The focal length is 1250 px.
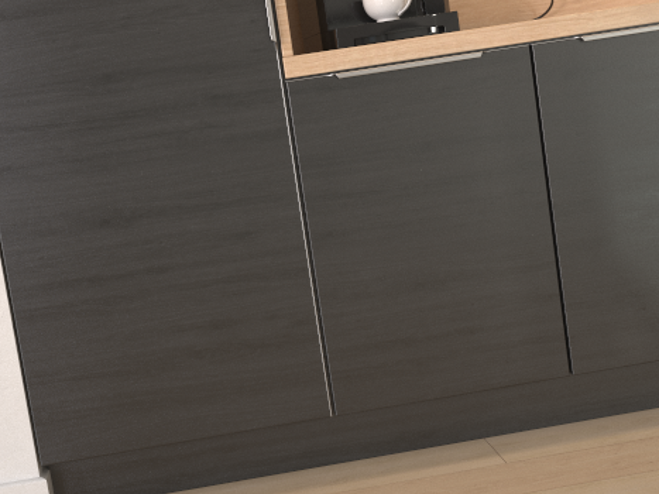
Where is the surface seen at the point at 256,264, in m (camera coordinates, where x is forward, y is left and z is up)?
(2.50, 0.15, -0.04)

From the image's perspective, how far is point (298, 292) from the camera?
252cm

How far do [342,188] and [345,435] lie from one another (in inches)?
20.6

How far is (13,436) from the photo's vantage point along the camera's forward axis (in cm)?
248

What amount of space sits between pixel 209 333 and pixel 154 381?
0.48ft

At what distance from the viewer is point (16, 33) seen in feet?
7.84

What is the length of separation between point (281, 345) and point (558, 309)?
0.57 m

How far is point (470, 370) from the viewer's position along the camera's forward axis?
2.59m

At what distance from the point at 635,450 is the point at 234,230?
89cm

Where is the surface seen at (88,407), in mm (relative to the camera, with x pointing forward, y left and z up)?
(2497, 484, -321)

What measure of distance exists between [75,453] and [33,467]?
0.09m

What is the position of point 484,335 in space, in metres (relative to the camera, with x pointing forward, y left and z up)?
(2.58, -0.32, -0.18)

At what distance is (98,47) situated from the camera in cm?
241

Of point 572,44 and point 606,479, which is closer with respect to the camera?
point 606,479

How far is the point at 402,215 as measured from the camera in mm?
2528

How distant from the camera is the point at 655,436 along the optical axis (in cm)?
252

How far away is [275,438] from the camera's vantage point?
260cm

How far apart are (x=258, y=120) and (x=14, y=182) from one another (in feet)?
1.62

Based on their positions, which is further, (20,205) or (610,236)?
(610,236)

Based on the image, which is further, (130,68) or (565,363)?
(565,363)

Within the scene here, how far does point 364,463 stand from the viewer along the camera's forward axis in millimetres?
2604
